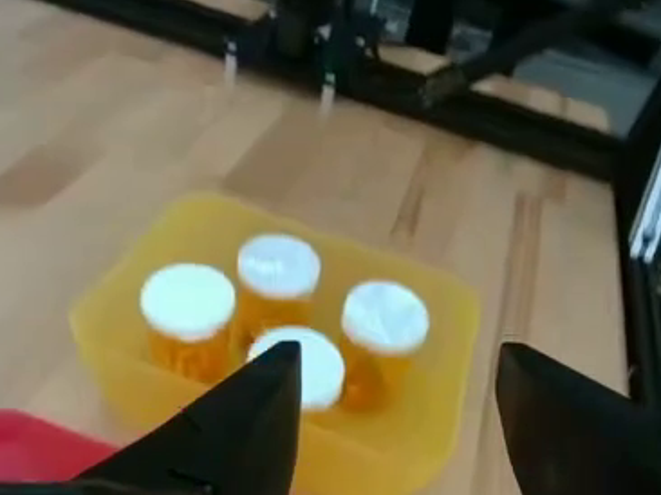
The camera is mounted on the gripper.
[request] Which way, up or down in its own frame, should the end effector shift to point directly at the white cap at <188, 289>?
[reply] The gripper should go down.
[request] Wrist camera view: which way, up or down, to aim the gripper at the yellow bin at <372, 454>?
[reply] Move the hand down.
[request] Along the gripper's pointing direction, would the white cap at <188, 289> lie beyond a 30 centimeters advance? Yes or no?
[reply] no
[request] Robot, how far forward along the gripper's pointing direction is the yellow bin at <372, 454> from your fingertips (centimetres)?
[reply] 11.2 centimeters from the fingertips.
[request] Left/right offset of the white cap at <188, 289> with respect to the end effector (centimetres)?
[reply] About 8.9 centimeters to the left.
